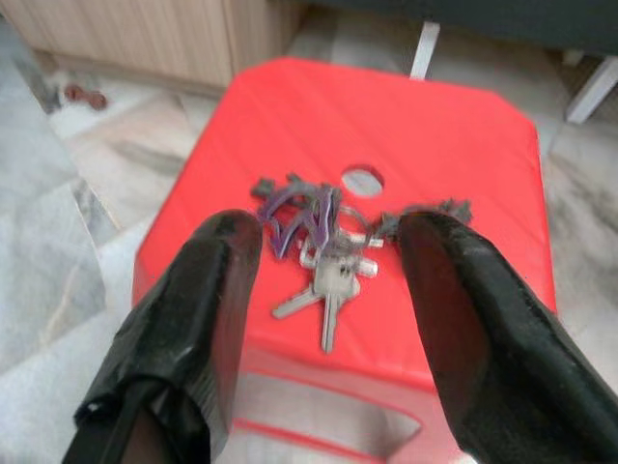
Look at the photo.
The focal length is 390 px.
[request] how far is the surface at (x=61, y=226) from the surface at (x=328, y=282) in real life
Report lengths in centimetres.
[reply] Around 74.8 centimetres.
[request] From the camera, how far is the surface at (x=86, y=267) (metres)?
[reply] Close to 0.718 metres.
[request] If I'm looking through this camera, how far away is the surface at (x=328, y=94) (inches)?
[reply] Somewhere near 12.8 inches.
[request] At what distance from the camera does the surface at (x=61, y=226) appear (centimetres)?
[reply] Approximately 76.8 centimetres.
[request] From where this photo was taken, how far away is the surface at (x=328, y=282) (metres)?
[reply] Roughly 0.212 metres from the viewpoint.
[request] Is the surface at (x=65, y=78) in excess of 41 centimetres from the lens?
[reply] yep
